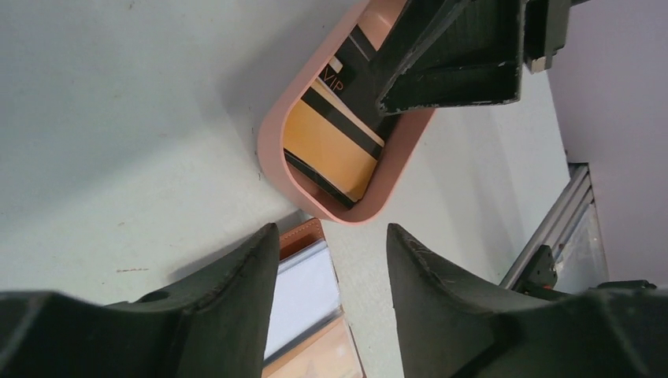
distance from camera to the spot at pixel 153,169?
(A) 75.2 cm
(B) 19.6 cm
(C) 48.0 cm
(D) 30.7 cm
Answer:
B
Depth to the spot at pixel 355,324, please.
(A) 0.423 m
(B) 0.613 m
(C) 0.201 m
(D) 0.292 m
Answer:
D
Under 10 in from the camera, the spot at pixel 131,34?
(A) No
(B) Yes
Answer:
B
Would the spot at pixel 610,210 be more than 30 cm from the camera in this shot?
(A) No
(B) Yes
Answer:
B
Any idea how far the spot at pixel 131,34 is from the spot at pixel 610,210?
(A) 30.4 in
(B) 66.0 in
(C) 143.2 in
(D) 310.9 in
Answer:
A
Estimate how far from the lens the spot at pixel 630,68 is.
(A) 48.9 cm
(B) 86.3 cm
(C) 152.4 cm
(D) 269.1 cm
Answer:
A
